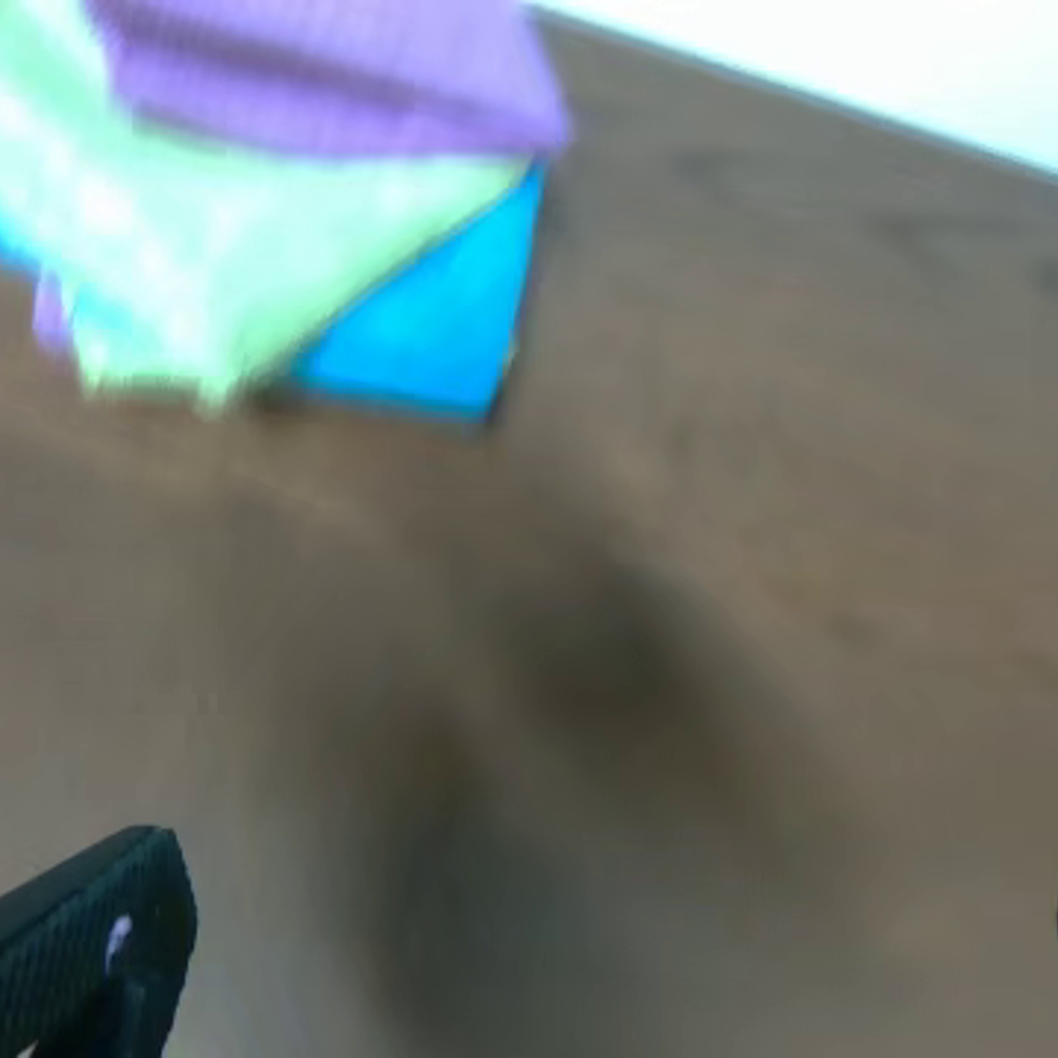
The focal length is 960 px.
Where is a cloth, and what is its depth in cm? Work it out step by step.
Pixel: (292, 74)
Edges: (113, 77), (553, 77)
Size in pixels = 553 - 113 = 440 px
Physical size ≈ 13.5 cm
Distance from the camera = focal length * physical size / size in pixels = 960 * 13.5 / 440 = 29.5 cm
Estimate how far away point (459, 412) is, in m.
0.357
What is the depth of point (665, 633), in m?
0.332
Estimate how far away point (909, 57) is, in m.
0.554
